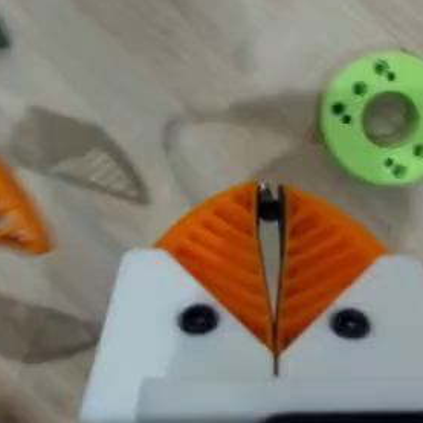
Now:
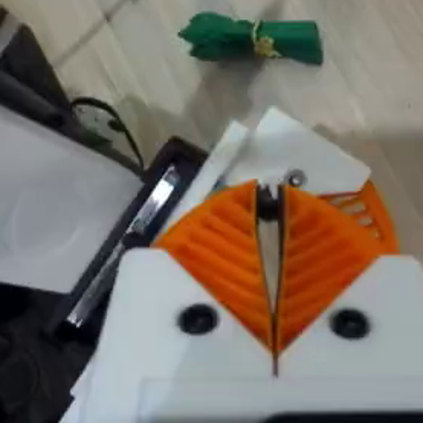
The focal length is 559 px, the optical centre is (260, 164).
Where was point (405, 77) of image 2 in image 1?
[95, 35]
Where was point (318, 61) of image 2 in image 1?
[4, 43]
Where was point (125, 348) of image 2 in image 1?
on the gripper
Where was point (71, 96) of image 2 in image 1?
out of view
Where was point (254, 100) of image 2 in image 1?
out of view
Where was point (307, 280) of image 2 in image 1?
on the gripper
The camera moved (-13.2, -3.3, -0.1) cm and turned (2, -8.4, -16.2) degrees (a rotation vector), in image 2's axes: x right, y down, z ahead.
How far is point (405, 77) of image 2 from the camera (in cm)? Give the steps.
Match in image 1: (95, 35)
Lens distortion: small
With the camera's turn undone = (95, 35) rotated by (-2, 8.4, 16.2) degrees = (219, 30)
Shift in x = 219 - 405 = -186 px
Pixels from centre = 219 - 260 = -41 px
Depth = (focal length × move right - pixels from centre × move ahead) / shift = (559 × (-13.2) - (-41) × (-0.1)) / (-186) = (-7378.8 - 4.1) / (-186) = -7382.9 / (-186) = 39.7 cm
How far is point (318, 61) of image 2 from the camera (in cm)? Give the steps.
Match in image 1: (4, 43)
Lens distortion: small
With the camera's turn undone = (4, 43) rotated by (-2, 8.4, 16.2) degrees = (136, 17)
Shift in x = 136 - 318 = -182 px
Pixels from centre = 136 - 260 = -124 px
Depth = (focal length × move right - pixels from centre × move ahead) / shift = (559 × (-13.2) - (-124) × (-0.1)) / (-182) = (-7378.8 - 12.4) / (-182) = -7391.2 / (-182) = 40.6 cm
